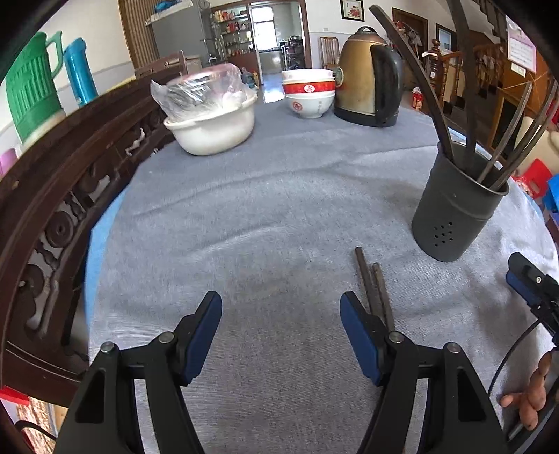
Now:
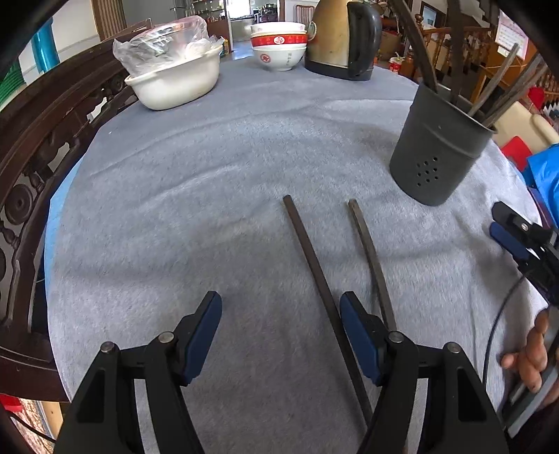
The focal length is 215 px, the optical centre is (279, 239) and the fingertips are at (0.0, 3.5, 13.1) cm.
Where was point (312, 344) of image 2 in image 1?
[333, 385]
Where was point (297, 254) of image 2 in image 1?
[326, 312]
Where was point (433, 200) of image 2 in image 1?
[449, 258]
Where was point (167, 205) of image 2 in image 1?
[213, 259]
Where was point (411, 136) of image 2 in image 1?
[430, 201]
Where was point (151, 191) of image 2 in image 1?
[197, 242]
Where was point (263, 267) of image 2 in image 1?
[299, 322]
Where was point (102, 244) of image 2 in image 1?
[150, 285]
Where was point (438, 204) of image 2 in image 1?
[454, 260]
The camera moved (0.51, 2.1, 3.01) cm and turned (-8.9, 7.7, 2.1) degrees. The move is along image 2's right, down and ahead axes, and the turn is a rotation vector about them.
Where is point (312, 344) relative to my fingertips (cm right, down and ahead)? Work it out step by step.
Match in image 1: (333, 385)
Lens distortion: too large to triangulate
Depth by eye ~ 11.6 cm
Right of the camera ~ 2.0 cm
Down from the camera ~ 6.2 cm
From the fingertips = (right, down, depth) - fingertips = (2.0, 6.2, 11.6) - (0.0, 3.5, 13.1) = (2.0, 2.7, -1.5) cm
Between the fingers? no
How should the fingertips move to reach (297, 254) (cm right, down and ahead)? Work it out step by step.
Match in image 1: (326, 312)
Lens distortion: too large to triangulate
Depth by eye ~ 14.6 cm
Right of the camera = (x - centre x) * depth / focal length = (297 - 279) * 14.6 / 215 = 1.2 cm
Down from the camera = (y - centre y) * depth / focal length = (254 - 239) * 14.6 / 215 = 1.0 cm
From the fingertips = (right, down, depth) - fingertips = (1.2, 1.0, 14.6) - (0.0, 3.5, 13.1) = (1.2, -2.5, 1.5) cm
Between the fingers? no
